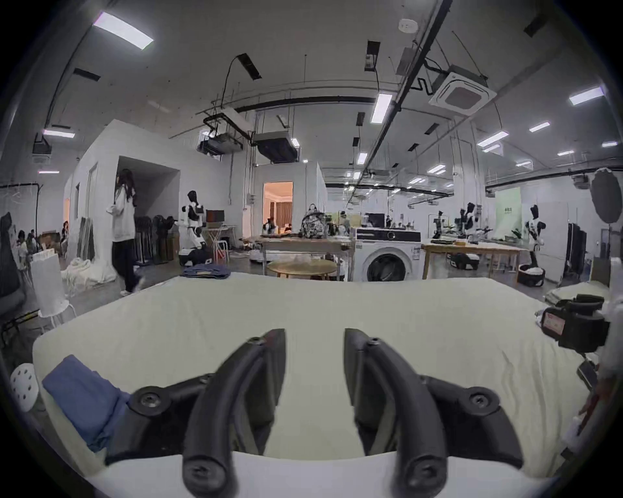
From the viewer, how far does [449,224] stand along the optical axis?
5680 mm

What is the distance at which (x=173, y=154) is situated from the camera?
3.461 meters

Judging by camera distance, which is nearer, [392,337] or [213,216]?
[392,337]

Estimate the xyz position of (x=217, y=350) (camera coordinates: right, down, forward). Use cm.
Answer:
(-23.2, 24.9, 37.2)

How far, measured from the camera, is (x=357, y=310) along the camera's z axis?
2.137 feet

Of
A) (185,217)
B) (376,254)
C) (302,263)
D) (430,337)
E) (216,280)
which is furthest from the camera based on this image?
(185,217)

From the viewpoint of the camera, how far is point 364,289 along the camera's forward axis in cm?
87.7

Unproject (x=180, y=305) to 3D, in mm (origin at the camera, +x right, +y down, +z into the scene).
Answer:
(-487, 207, 558)

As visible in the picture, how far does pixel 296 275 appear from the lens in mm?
1674

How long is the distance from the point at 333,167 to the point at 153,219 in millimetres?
7635

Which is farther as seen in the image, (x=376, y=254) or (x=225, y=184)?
(x=225, y=184)

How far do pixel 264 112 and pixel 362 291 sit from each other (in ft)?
23.232

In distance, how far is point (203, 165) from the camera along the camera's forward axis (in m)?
4.685

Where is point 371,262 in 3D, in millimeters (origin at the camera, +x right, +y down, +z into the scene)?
(494, 106, 1490)

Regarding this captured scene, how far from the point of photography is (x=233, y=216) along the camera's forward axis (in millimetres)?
5857

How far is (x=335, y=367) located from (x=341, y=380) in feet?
0.133

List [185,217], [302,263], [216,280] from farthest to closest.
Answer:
1. [185,217]
2. [302,263]
3. [216,280]

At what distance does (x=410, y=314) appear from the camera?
0.598 metres

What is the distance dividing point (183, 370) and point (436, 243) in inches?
73.85

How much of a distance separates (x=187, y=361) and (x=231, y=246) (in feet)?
19.280

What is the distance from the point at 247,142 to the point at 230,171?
120.2 centimetres

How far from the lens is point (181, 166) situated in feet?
12.632

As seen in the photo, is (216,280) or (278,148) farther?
(278,148)
